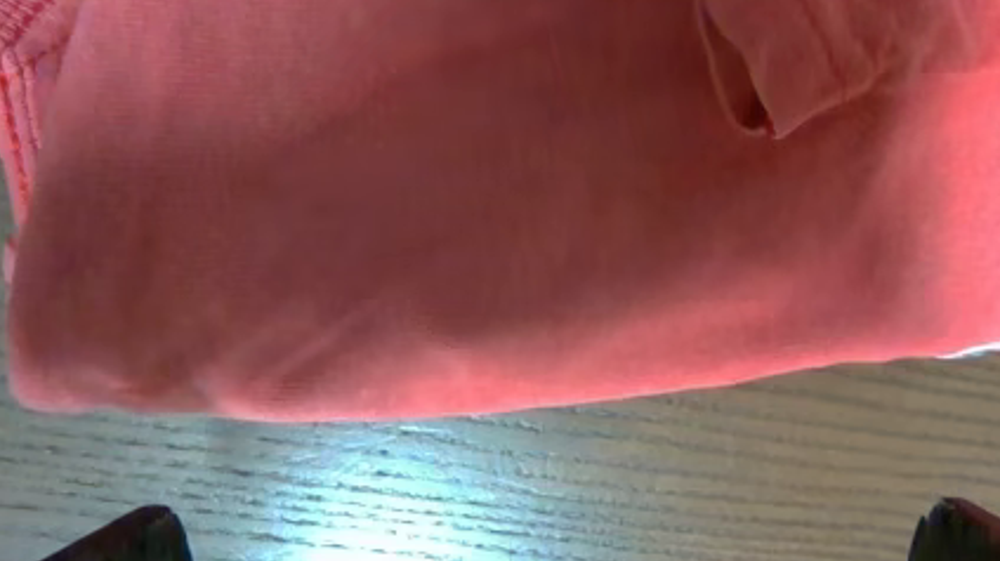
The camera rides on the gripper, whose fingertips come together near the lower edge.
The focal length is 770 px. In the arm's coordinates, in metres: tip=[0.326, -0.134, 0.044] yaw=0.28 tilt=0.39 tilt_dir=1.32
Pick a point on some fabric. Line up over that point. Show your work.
Fabric: pixel (371, 74)
Spot straight below the gripper: (487, 411)
Gap right in the image ≈ -0.020 m
Gap up in the image ≈ 0.063 m
Image right, in the arm's axes = (cos(yaw), sin(yaw)) = (cos(0.28), sin(0.28)) = (0.961, 0.276)
Image up, in the arm's axes = (-sin(yaw), cos(yaw)) = (-0.276, 0.961)
Move = gap right * image right + gap up * image up = -0.020 * (0.961, 0.276) + 0.063 * (-0.276, 0.961) = (-0.037, 0.055) m
New position = tip + move = (0.326, -0.134) + (-0.037, 0.055) = (0.289, -0.079) m
Distance to move = sqrt((-0.037)^2 + 0.055^2) = 0.066 m
Already lined up (within 0.02 m)? 0.066 >= 0.02, so no
